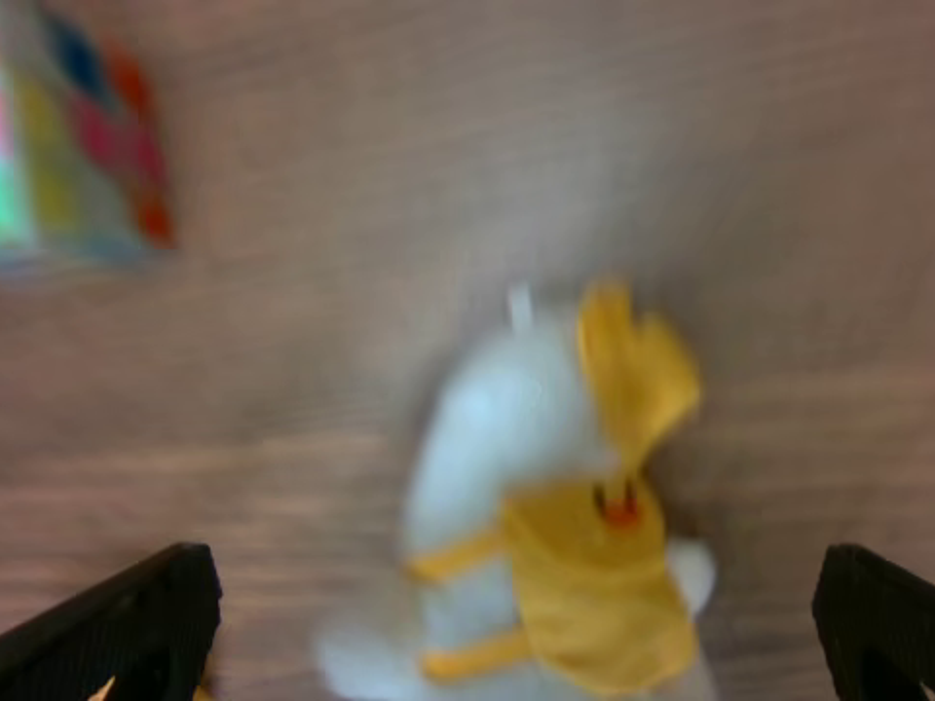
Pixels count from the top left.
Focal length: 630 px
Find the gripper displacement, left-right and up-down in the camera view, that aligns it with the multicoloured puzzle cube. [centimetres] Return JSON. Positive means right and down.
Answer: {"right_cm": -10.3, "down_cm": -5.3}
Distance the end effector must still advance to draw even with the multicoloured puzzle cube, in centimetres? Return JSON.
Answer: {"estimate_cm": 6.6}
